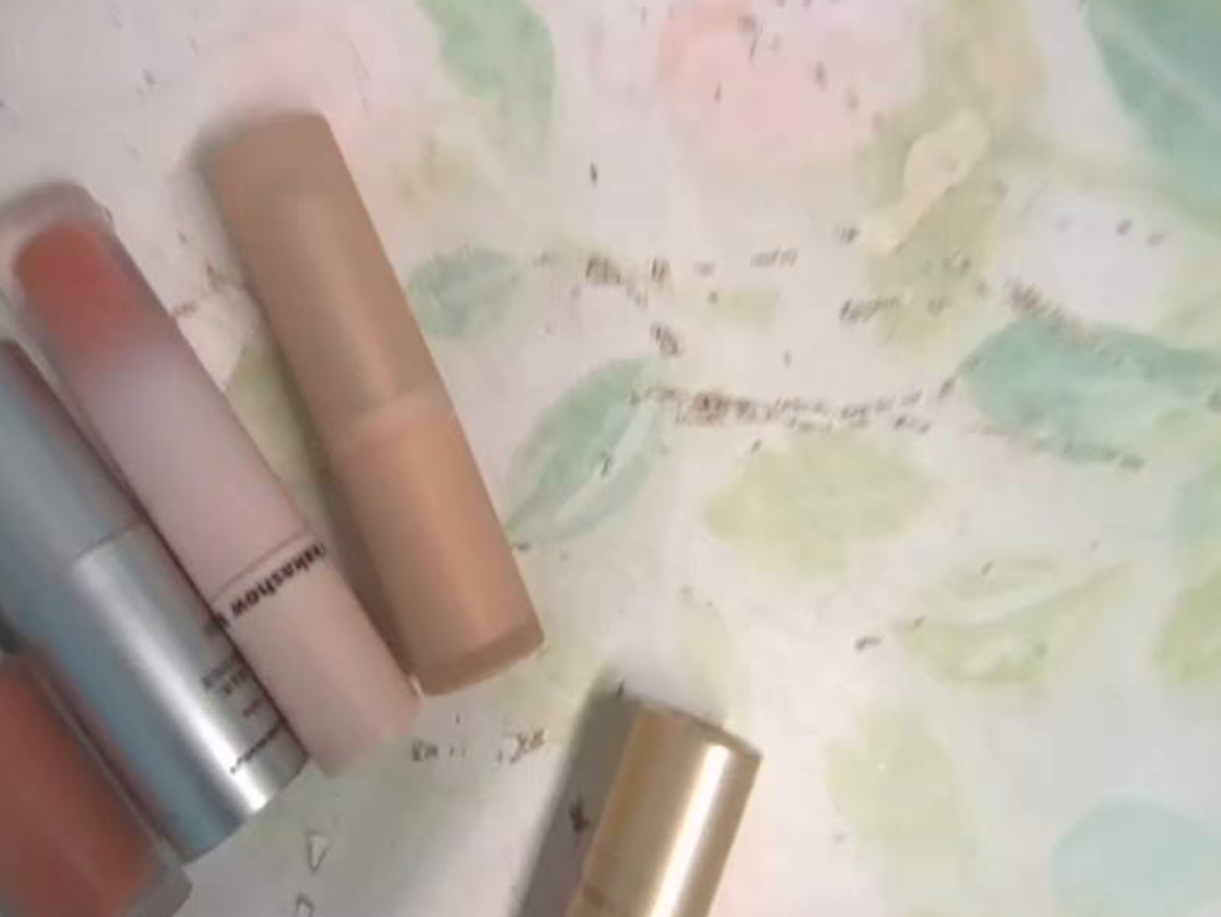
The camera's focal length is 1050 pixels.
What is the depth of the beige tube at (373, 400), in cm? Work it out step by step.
Actual size ~ 8.4 cm
Edges: (263, 123), (484, 677)
Size in pixels = sqrt((484 - 263)**2 + (677 - 123)**2) = 596 px
Depth = focal length * actual size / size in pixels = 1050 * 8.4 / 596 = 14.8 cm
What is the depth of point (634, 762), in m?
0.158
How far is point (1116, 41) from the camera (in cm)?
17.8
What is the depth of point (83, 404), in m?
0.152
